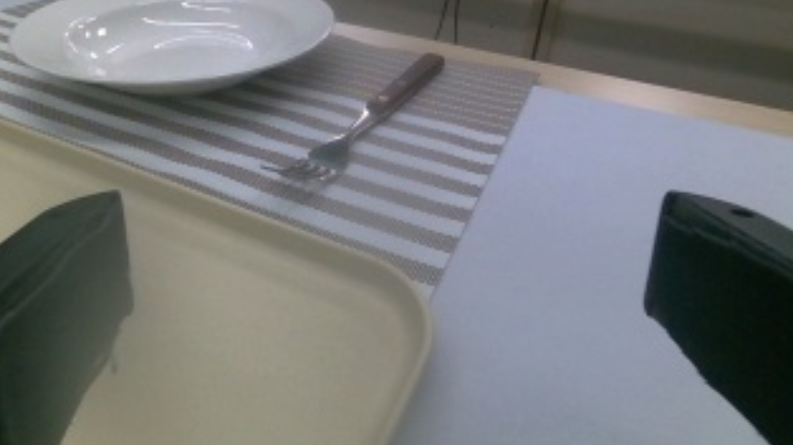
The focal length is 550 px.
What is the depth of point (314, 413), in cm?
16.6
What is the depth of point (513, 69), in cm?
43.0
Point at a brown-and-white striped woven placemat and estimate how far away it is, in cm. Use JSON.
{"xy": [392, 208], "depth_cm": 26.0}
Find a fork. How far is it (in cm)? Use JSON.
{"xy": [321, 165], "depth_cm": 29.0}
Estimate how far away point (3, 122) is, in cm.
29.1
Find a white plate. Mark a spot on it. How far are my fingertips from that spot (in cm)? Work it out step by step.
Where the fingertips would meet: at (381, 206), depth ≈ 11.2 cm
White plate: at (175, 36), depth ≈ 42.7 cm
Ahead = object depth − fingertip depth = 42.7 − 11.2 = 31.5 cm
Right of the fingertips ≈ -13.5 cm
Down from the fingertips ≈ -11.3 cm
Distance = √(ahead² + right² + down²) = √(31.5² + (-13.5)² + (-11.3)²) = 36.1 cm
